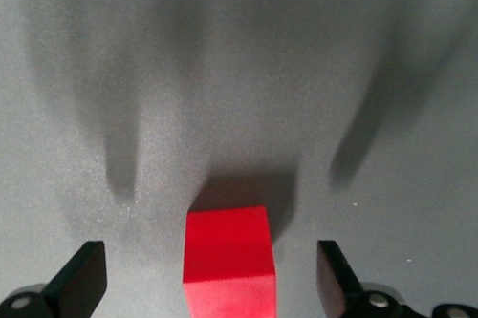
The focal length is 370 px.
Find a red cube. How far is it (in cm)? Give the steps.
Location: (228, 262)
Edge pixels: (184, 271), (273, 264)
Apparent size = sqrt((273 - 184)^2 + (271 - 264)^2) = 89 px
Real size ≈ 3.4 cm
Distance = focal length * real size / apparent size = 370 * 3.4 / 89 = 14.1 cm
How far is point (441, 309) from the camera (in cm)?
10.0
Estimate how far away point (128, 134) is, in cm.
14.2
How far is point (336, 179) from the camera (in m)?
0.158
